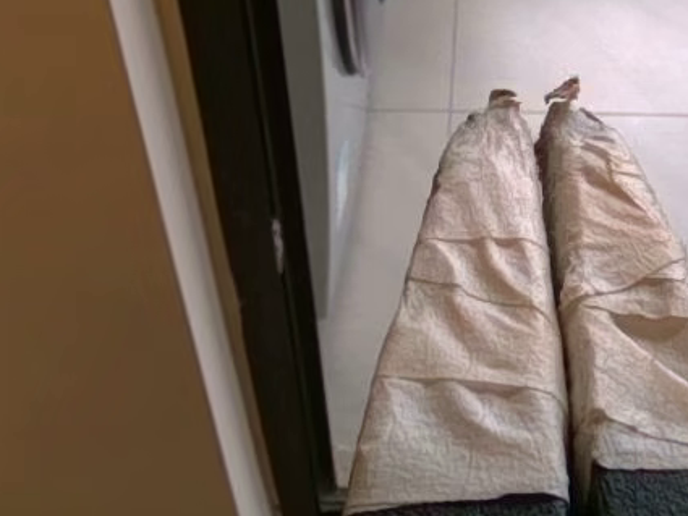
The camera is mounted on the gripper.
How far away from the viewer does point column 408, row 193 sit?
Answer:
That's 180.7 cm.
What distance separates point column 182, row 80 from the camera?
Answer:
I'd estimate 70.8 cm.
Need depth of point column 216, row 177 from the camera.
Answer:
That's 78.4 cm.
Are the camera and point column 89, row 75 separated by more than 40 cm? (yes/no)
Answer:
yes
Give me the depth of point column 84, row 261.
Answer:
Around 73.6 cm.
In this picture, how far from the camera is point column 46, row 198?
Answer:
69.5 cm, roughly.
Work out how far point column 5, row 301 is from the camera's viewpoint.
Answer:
I'd say 79.6 cm.
